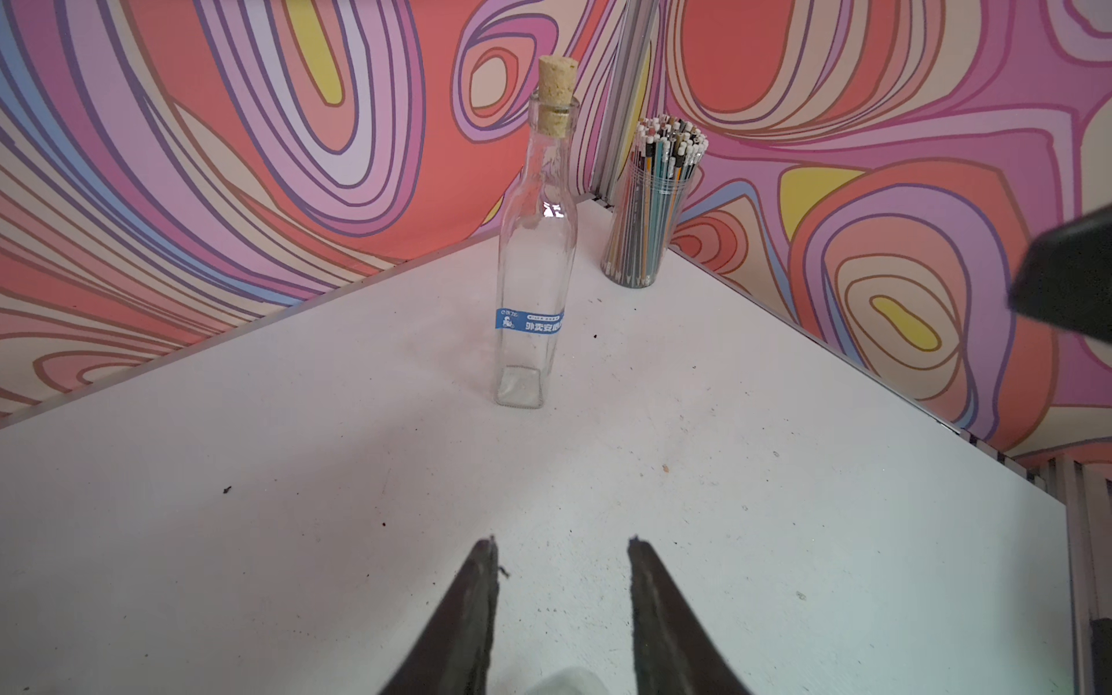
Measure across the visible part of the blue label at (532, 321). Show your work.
Physical span ≈ 5.2 cm
Endpoints: (495, 319), (561, 323)
Apparent span = √((561 − 495)² + (323 − 319)²) = 66 px
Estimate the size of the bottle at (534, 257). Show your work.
Physical span ≈ 27.2 cm
Endpoints: (510, 405), (568, 58)
Apparent span = √((568 − 510)² + (405 − 58)²) = 352 px
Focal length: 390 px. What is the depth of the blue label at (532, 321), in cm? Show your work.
Depth = focal length × physical span ÷ apparent span = 390 × 5.2 ÷ 66 = 30.7 cm
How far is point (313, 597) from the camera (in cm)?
26.6
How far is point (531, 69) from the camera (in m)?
0.528
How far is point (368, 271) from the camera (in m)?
0.506
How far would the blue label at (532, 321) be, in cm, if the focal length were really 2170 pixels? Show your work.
Depth = focal length × physical span ÷ apparent span = 2170 × 5.2 ÷ 66 = 171.0 cm
